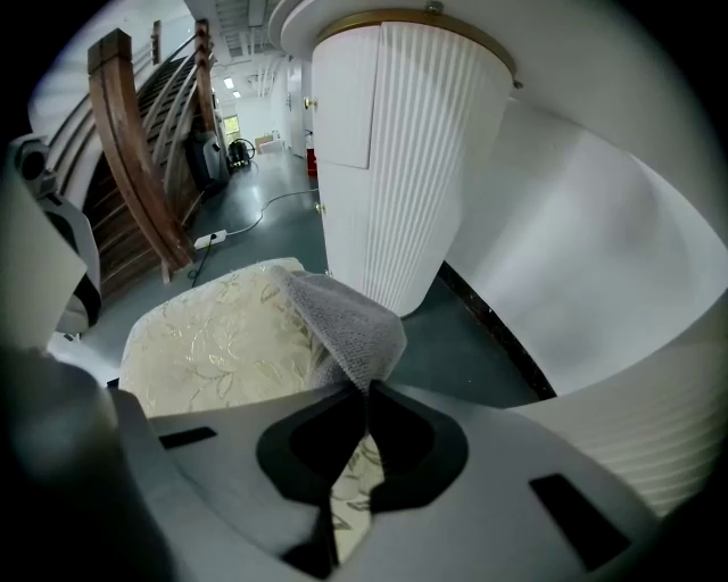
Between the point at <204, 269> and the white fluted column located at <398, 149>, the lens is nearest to the white fluted column located at <398, 149>.
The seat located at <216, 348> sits 12.3 cm from the camera.
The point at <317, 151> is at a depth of 30.4 cm.
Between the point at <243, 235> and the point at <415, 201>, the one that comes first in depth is the point at <415, 201>.
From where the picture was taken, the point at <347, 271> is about 49.8 cm away.
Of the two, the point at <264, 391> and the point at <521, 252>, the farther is the point at <521, 252>.
